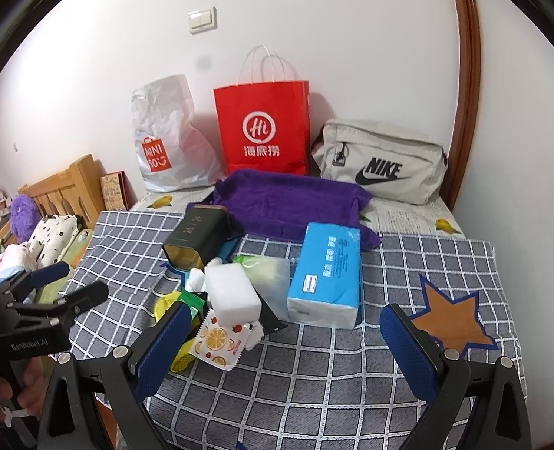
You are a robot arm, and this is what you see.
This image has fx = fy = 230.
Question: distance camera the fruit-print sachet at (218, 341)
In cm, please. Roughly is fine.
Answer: Approximately 23 centimeters.

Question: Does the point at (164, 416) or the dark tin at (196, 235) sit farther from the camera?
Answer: The dark tin at (196, 235).

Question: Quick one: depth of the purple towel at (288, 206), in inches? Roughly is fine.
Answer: Approximately 21 inches.

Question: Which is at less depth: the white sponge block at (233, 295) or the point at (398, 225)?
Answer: The white sponge block at (233, 295).

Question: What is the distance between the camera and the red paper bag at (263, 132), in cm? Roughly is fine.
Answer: Approximately 55 centimeters.

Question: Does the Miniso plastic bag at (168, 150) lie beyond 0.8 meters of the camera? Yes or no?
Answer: No.

